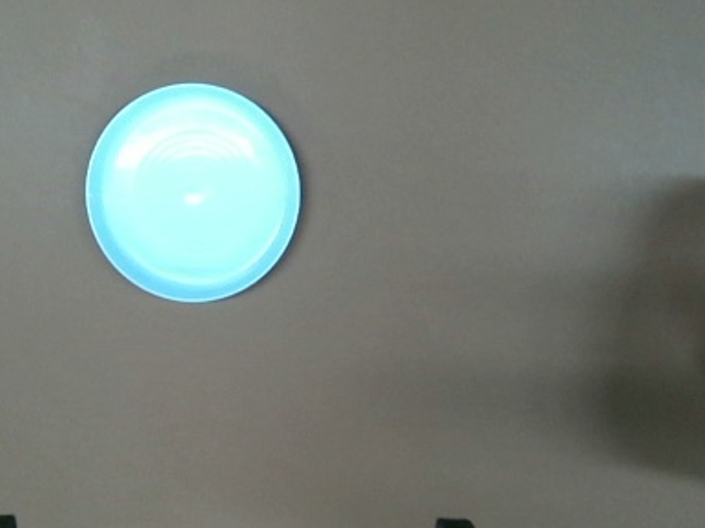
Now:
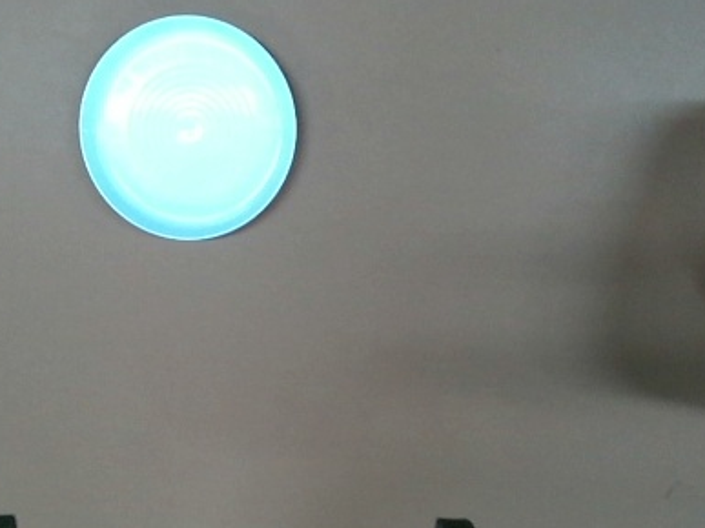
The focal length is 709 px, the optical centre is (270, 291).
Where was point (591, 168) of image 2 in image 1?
[589, 240]
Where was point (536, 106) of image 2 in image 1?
[535, 178]
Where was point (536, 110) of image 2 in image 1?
[535, 182]
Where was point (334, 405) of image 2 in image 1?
[331, 468]
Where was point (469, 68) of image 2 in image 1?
[469, 140]
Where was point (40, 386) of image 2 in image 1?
[38, 442]
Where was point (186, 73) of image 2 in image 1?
[193, 138]
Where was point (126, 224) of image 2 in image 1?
[129, 283]
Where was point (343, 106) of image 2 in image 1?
[346, 174]
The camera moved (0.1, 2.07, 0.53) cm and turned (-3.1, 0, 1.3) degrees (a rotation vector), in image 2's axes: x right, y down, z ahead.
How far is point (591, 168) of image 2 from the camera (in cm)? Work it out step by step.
Match in image 1: (589, 240)
Lens distortion: small
With the camera's turn undone = (589, 240) rotated by (3.1, 0, -1.3) degrees = (589, 194)
Parallax in y = 194 − 168 = 26 px
Pixels from centre = 194 − 291 = -97 px
Depth = (focal length × move down − pixels from centre × move ahead) ÷ parallax = (709 × 2.07 − (-97) × 0.53) ÷ 26 = (1467.63 − (-51.41)) ÷ 26 = 1519.04 ÷ 26 = 58.4 cm
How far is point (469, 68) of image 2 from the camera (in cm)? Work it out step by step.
Match in image 1: (469, 140)
Lens distortion: small
With the camera's turn undone = (469, 140) rotated by (3.1, 0, -1.3) degrees = (468, 95)
Parallax in y = 95 − 68 = 27 px
Pixels from centre = 95 − 291 = -196 px
Depth = (focal length × move down − pixels from centre × move ahead) ÷ parallax = (709 × 2.07 − (-196) × 0.53) ÷ 27 = (1467.63 − (-103.88)) ÷ 27 = 1571.51 ÷ 27 = 58.2 cm
